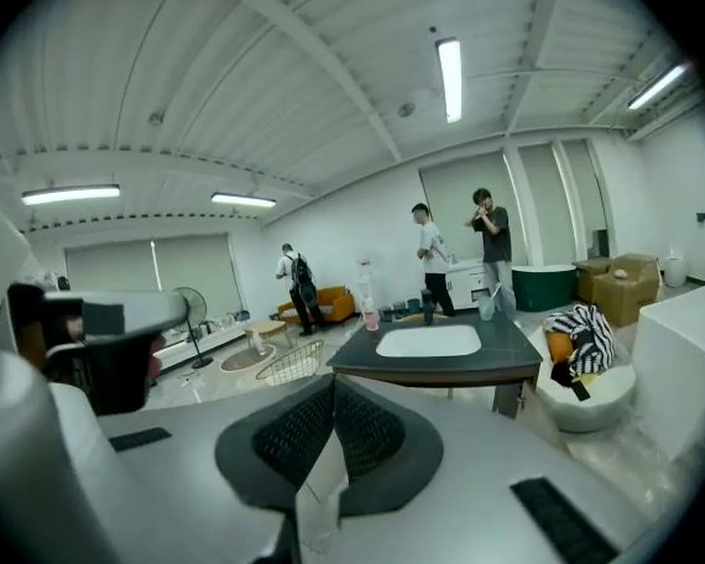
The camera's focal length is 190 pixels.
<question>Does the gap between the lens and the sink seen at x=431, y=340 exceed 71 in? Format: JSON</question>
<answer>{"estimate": false}</answer>
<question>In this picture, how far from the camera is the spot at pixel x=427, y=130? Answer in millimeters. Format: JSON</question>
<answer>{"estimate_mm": 2284}</answer>
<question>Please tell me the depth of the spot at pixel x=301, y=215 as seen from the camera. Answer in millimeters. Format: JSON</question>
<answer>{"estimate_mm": 4111}</answer>
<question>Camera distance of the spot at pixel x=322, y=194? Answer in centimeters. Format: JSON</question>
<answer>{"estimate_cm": 362.5}</answer>
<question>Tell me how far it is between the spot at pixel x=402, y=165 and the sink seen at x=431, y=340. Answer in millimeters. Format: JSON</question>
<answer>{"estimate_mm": 3284}</answer>
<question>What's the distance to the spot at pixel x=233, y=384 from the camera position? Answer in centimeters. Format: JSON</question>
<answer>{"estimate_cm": 192.8}</answer>
